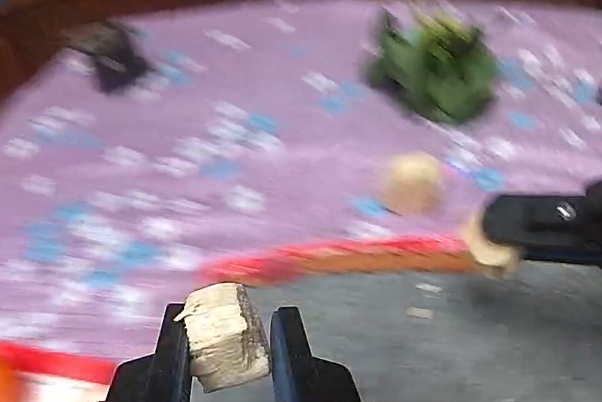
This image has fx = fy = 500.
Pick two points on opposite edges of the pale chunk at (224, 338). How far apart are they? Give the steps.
True size: about 2.5 cm
Edge pixels: (210, 285), (237, 386)
Size in pixels = sqrt((237 - 210)^2 + (386 - 285)^2) = 105 px
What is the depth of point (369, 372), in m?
0.223
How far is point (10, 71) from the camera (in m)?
1.453
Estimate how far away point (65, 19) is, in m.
1.367
